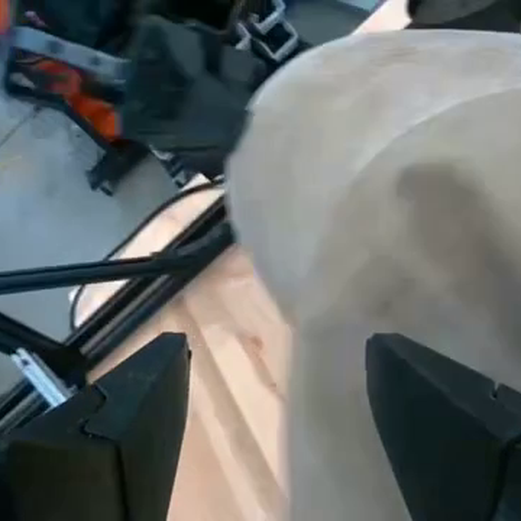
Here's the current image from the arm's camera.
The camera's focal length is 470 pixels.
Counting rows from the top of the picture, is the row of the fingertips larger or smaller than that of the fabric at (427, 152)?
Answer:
Larger
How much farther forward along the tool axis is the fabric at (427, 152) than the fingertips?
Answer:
2.7 cm
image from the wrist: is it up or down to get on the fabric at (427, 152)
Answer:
Up
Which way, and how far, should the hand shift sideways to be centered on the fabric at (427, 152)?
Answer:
Right by 4.0 cm
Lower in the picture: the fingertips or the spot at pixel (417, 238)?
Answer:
The fingertips
